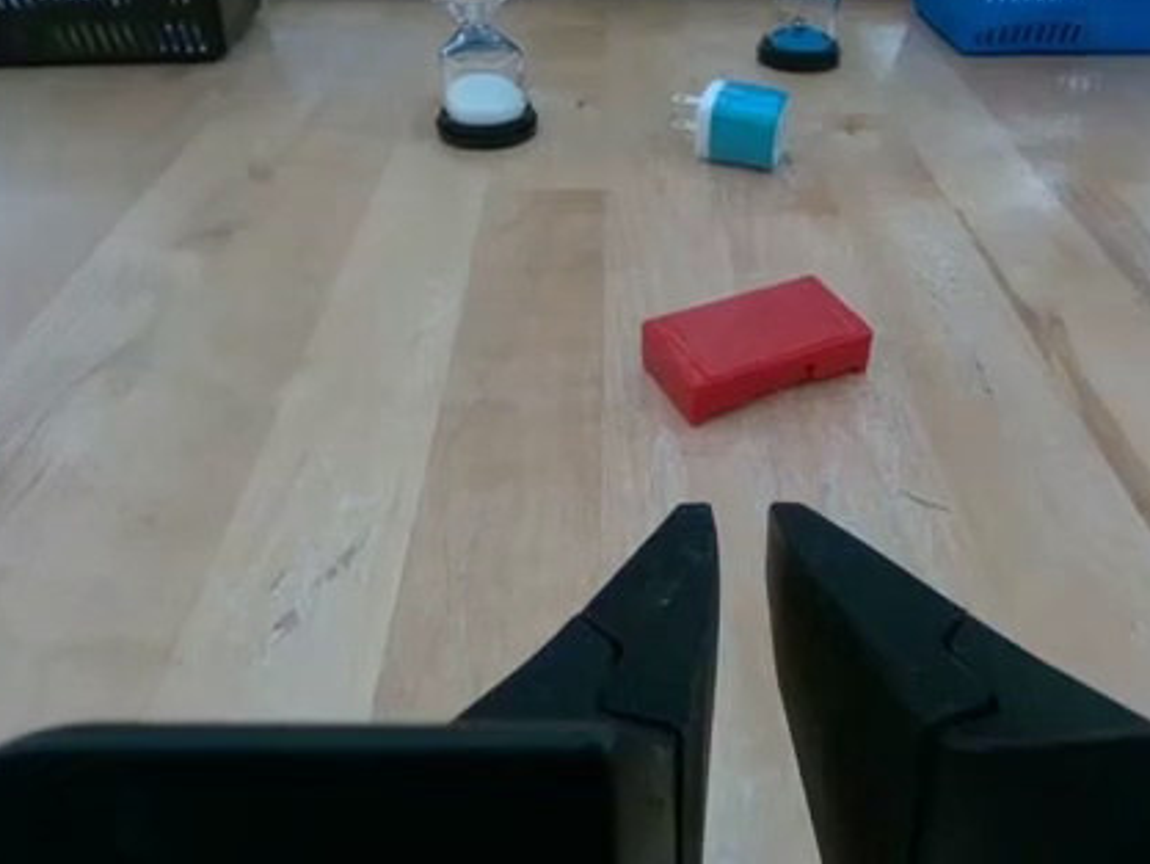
If a robot that mixes up left and right were told to grab the one on the left in this view, which of the white-sand hourglass at x=483, y=20 or the blue-and-white adapter at x=734, y=125 would it grab? the blue-and-white adapter
Seen from the camera, does reaching the white-sand hourglass at x=483, y=20 from its left put the hand between the blue-and-white adapter at x=734, y=125 and the white-sand hourglass at x=483, y=20? no
Seen through the front of a slide of this image, which side holds the red block at x=757, y=349, right or left? right
Suppose you stand behind the camera facing the same way. Which shoulder, left or right, is the red block at x=757, y=349 farther from? left
Reading the picture as a north-up map, is the blue-and-white adapter at x=734, y=125 further south than the red block at x=757, y=349? no
